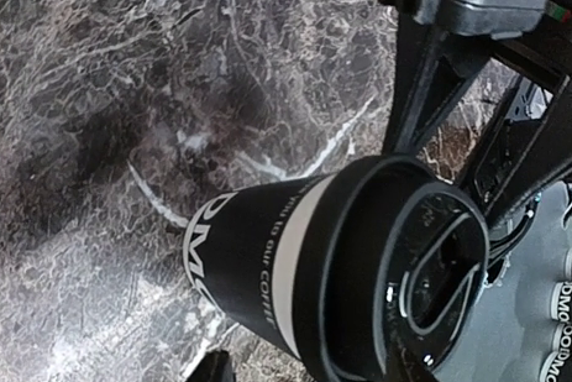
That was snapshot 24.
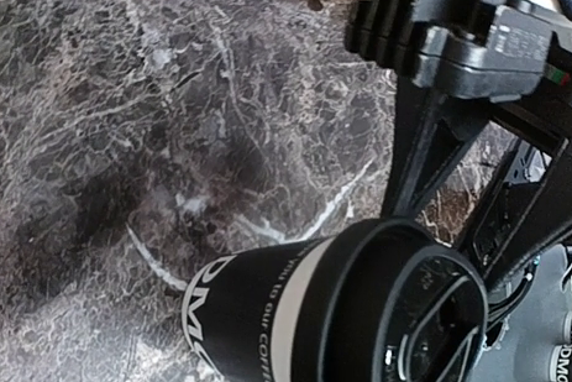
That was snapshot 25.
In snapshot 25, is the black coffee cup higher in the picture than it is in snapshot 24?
no
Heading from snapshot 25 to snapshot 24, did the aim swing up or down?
down
